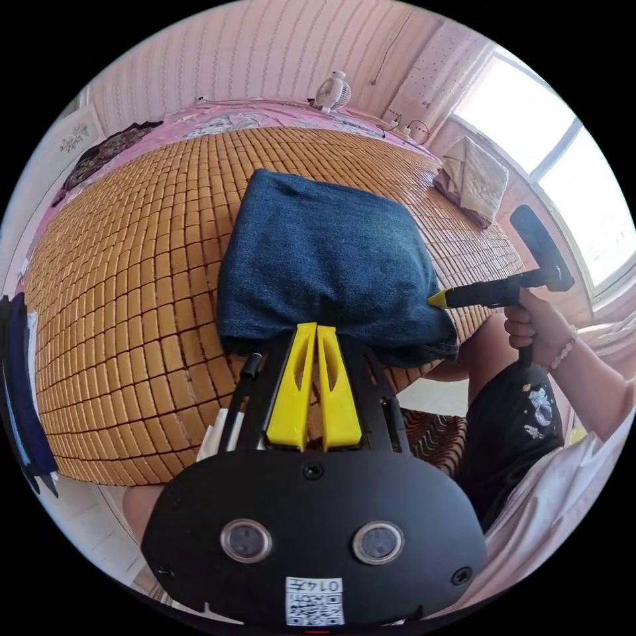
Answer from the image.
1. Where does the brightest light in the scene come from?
The brightest light comes in through the window on the right.
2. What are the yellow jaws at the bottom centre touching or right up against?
The folded blue denim
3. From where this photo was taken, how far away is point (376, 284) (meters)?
0.181
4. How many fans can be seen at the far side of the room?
There is one fan.
